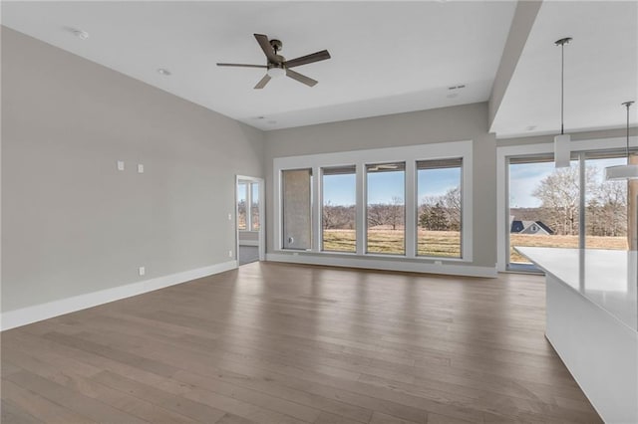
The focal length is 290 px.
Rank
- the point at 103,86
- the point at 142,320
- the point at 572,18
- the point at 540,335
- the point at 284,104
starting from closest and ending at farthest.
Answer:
1. the point at 572,18
2. the point at 540,335
3. the point at 142,320
4. the point at 103,86
5. the point at 284,104

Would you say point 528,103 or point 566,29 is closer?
point 566,29

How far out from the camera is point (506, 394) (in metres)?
2.00

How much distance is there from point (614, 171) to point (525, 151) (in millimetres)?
2385

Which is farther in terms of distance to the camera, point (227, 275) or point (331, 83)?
point (227, 275)

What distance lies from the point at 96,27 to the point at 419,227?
5896 millimetres

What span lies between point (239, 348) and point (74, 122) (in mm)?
3615

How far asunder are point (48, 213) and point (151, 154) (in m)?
1.65

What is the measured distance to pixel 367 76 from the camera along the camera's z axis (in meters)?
4.36

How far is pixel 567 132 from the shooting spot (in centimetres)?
550

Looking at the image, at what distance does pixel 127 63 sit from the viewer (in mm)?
4004

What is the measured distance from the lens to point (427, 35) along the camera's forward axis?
329 cm

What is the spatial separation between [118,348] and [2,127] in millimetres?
2725

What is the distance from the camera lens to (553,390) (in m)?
2.05

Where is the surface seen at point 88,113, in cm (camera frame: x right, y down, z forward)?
(-312, -133, 395)

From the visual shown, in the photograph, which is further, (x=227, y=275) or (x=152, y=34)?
(x=227, y=275)

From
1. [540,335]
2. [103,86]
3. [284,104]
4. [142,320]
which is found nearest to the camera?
[540,335]

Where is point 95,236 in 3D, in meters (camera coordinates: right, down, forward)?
(-3.07, 0.33, 4.00)

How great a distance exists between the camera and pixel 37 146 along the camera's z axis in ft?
11.3

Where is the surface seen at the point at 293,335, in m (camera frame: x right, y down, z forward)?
(-0.26, 1.26, 2.96)

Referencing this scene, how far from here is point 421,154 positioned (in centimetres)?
601

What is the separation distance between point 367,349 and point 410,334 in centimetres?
57

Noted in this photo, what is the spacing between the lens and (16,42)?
3.25 meters
